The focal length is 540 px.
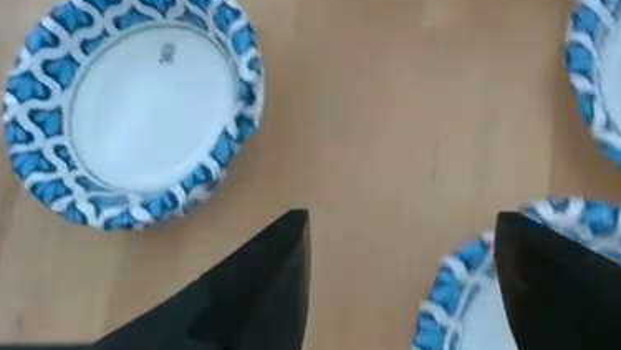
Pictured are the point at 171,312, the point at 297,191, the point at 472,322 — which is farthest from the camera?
the point at 297,191

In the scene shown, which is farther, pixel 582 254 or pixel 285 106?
pixel 285 106

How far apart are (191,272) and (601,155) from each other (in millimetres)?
278

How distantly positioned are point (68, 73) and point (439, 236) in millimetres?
279

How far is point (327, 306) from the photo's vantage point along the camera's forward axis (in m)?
0.34

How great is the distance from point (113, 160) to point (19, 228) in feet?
0.30

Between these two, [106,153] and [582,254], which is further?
[106,153]

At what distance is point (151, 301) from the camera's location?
0.37 meters

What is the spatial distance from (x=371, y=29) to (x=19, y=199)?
286 mm

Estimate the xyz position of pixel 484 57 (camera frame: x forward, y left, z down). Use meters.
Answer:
(0.355, -0.118, -0.080)

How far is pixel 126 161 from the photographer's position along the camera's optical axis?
1.250ft

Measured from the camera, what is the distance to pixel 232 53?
1.175 feet

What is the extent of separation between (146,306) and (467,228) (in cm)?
21.9

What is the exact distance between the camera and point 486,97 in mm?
349

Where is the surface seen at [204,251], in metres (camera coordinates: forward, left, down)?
(0.369, 0.071, 0.051)

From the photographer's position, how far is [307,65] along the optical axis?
380 millimetres

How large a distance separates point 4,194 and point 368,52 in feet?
0.94

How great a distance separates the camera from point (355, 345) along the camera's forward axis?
337 millimetres

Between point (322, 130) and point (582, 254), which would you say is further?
point (322, 130)

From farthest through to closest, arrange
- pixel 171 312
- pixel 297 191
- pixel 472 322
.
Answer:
pixel 297 191
pixel 472 322
pixel 171 312

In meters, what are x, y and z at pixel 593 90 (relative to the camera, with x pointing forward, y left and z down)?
(0.296, -0.163, -0.049)

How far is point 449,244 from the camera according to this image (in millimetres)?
336

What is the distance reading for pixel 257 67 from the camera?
13.34 inches
